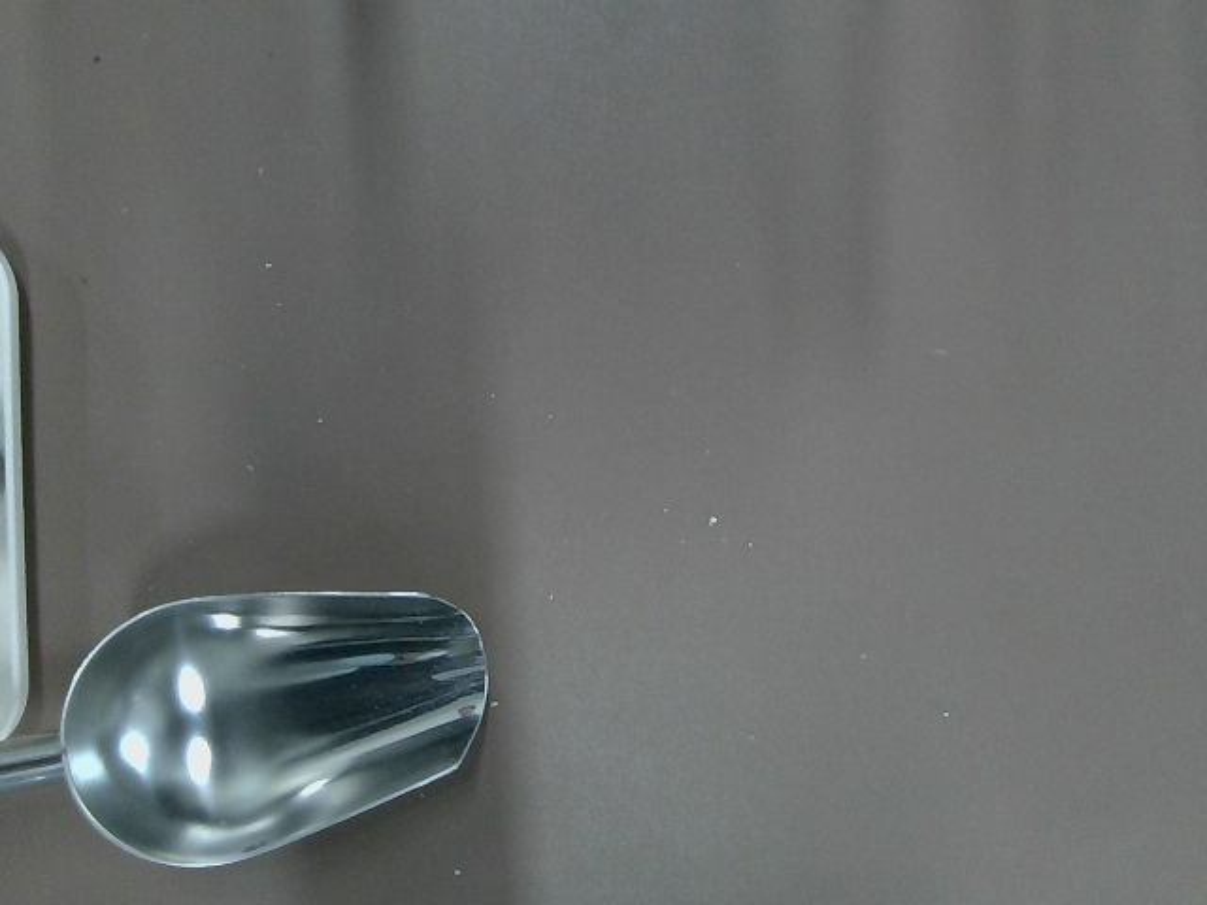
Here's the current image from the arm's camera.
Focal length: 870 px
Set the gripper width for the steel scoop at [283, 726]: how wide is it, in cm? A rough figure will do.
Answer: 9 centimetres, roughly.
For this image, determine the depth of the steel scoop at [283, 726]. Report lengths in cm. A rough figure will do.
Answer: Looks like 34 centimetres.
